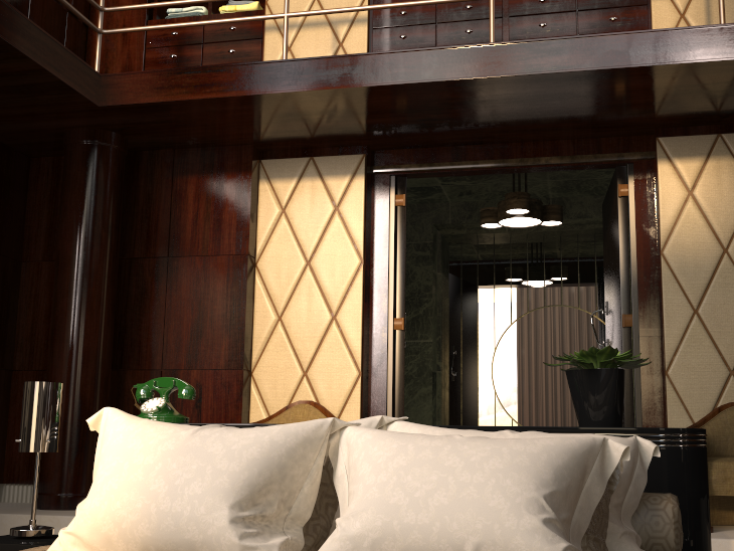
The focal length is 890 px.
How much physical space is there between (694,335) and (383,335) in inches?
61.2

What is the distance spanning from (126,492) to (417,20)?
3.85m

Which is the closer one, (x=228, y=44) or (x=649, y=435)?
(x=649, y=435)

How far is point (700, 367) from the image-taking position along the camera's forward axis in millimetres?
4183

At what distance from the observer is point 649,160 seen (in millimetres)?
4555

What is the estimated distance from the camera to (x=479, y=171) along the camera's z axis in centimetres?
478

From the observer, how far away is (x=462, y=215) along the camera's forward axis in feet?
20.5

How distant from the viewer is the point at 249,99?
166 inches

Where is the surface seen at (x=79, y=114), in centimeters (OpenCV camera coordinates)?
(-142, -80, 446)

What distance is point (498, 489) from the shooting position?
4.70ft

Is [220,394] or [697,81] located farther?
[220,394]

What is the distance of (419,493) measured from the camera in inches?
57.3

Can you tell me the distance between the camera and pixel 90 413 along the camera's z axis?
4435mm

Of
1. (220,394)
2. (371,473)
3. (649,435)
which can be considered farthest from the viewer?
(220,394)

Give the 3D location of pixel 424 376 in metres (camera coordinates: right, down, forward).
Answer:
(0.40, 0.69, 6.10)

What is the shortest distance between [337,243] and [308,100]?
0.84 metres

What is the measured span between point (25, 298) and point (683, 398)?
352 cm

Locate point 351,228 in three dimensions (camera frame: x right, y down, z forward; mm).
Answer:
(-82, -247, 4723)

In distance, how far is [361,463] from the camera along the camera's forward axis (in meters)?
1.57

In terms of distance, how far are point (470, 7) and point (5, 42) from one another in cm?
241

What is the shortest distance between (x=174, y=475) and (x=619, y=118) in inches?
133

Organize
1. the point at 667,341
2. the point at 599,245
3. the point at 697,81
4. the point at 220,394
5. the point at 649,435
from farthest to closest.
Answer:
the point at 599,245
the point at 220,394
the point at 667,341
the point at 697,81
the point at 649,435

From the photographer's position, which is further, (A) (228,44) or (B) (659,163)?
(A) (228,44)
